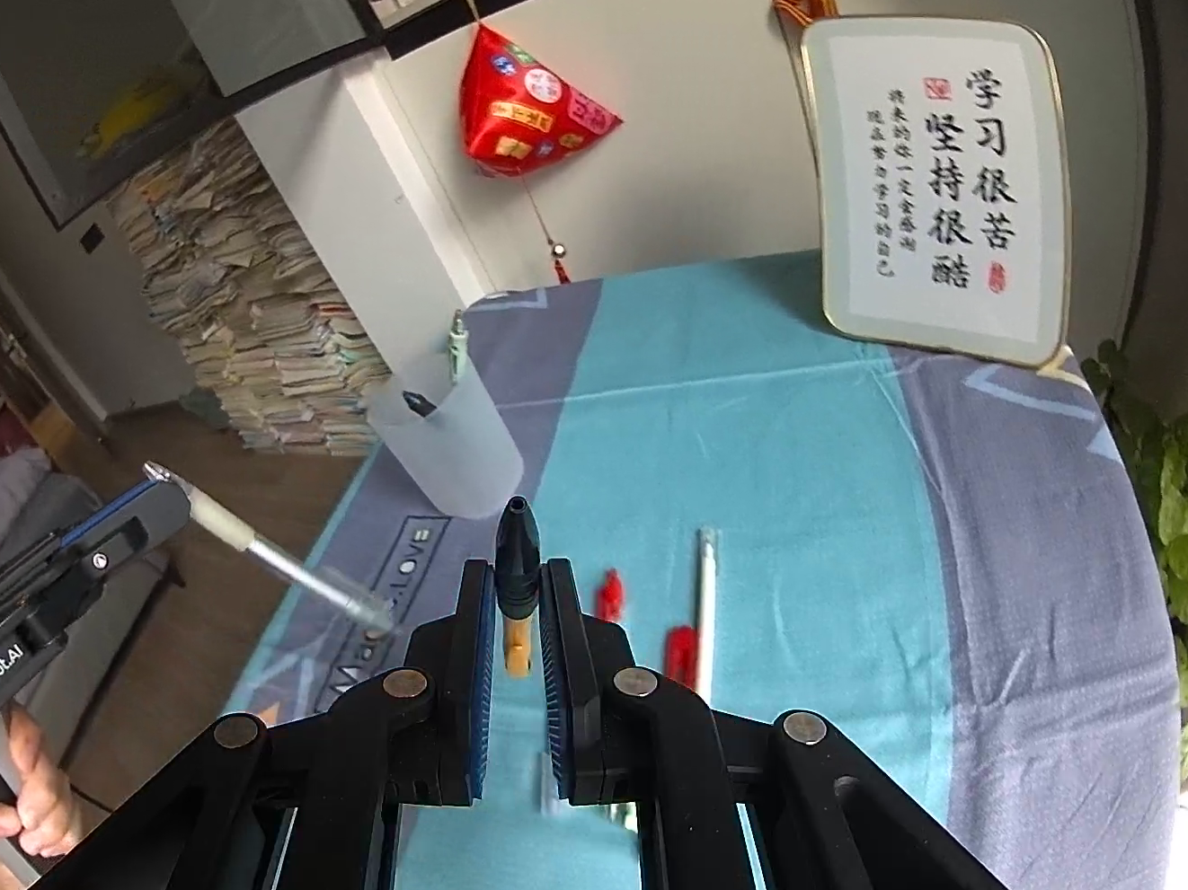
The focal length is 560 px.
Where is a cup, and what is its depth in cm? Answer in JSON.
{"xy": [452, 453], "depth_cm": 34.1}
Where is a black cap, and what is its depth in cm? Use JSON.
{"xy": [517, 551], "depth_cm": 12.0}
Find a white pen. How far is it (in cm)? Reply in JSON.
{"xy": [708, 601], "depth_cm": 26.0}
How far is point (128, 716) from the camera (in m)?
1.06
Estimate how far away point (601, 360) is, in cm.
45.1
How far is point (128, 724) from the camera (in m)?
1.04
